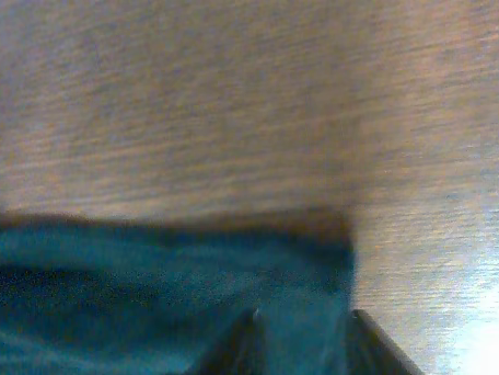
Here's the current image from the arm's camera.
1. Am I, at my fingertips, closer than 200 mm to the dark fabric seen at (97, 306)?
Yep
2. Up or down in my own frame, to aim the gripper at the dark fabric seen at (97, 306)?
Down
